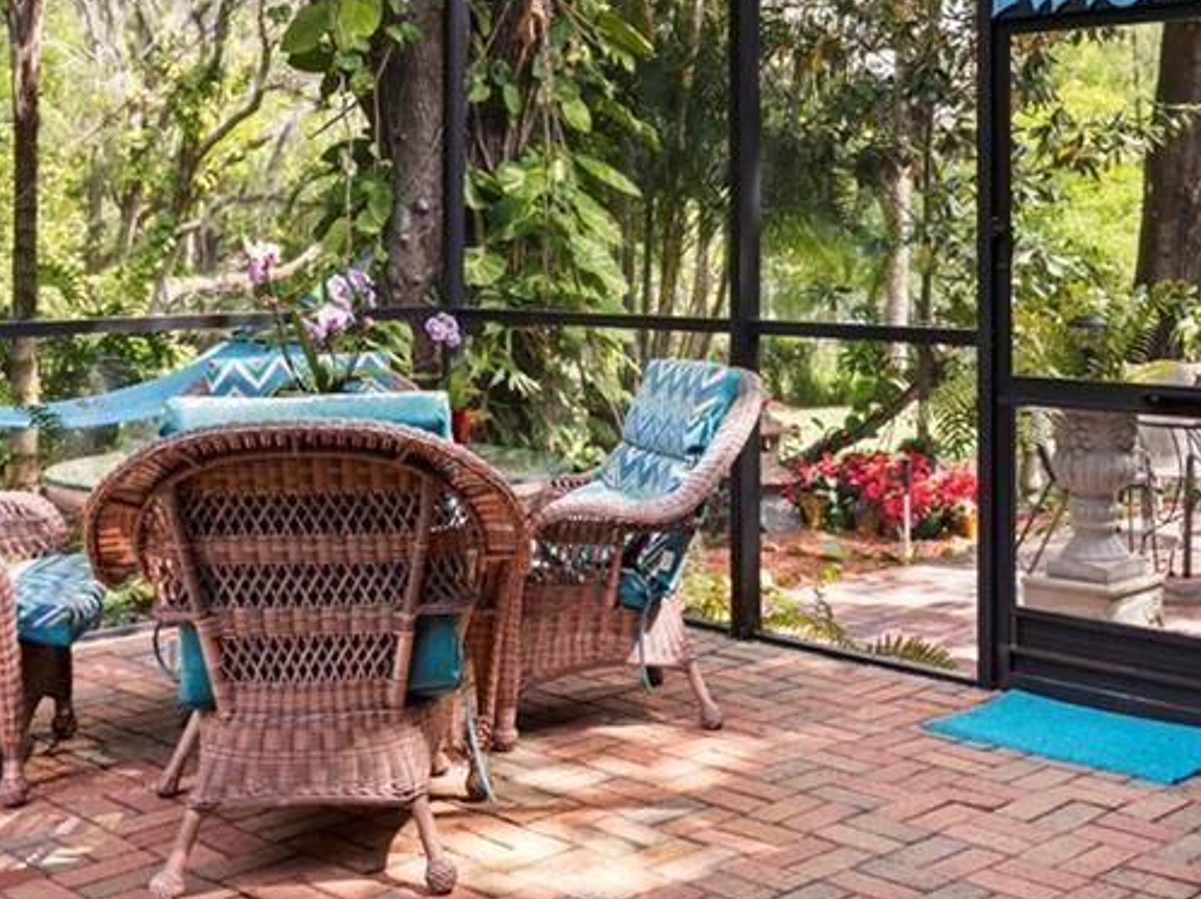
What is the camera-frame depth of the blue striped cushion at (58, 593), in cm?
432.4
